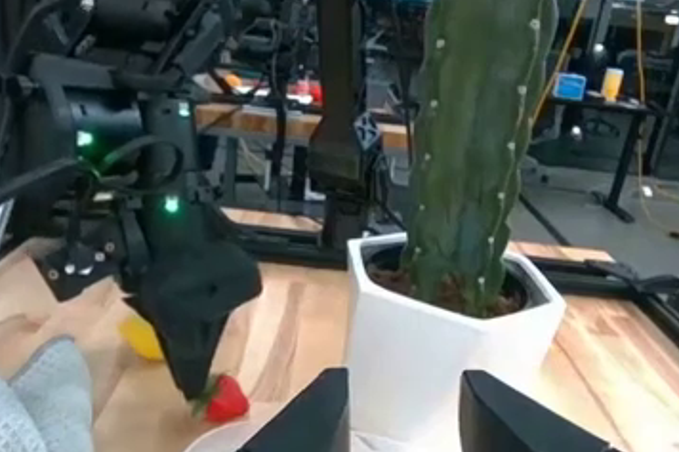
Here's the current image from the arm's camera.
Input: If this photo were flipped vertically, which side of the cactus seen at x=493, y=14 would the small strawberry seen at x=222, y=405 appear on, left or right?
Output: left
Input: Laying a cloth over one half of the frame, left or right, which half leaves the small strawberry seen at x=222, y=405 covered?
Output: left
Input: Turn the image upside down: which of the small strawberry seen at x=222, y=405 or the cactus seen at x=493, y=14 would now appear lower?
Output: the cactus
